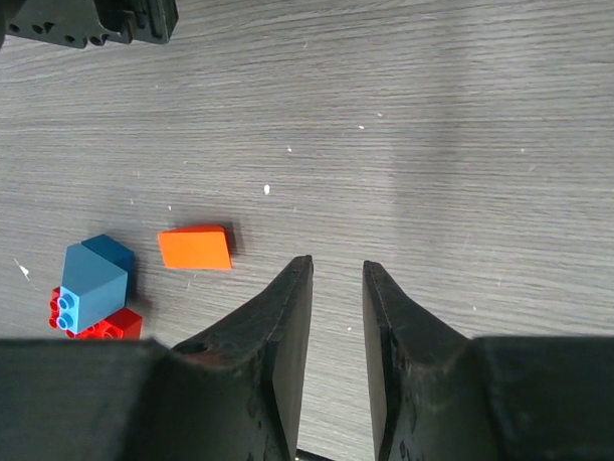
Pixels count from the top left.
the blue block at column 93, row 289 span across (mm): 44
